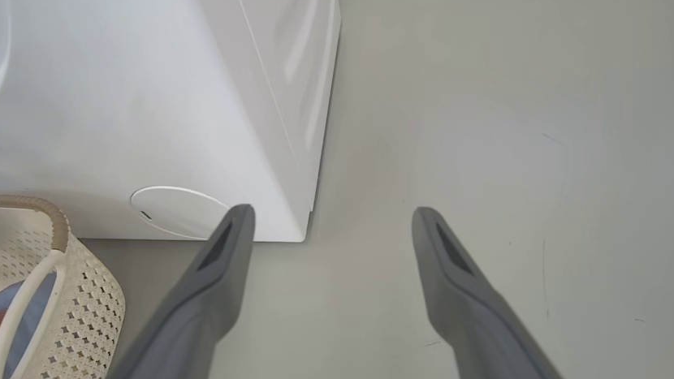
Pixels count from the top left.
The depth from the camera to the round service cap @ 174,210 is 0.379 metres.
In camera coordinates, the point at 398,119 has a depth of 0.512 metres.
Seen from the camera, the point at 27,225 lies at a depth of 0.381 metres.
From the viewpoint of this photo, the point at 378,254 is 0.416 metres away.
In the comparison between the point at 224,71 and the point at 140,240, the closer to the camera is the point at 224,71.
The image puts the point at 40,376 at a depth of 0.299 metres.
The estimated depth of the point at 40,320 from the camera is 0.308 metres.
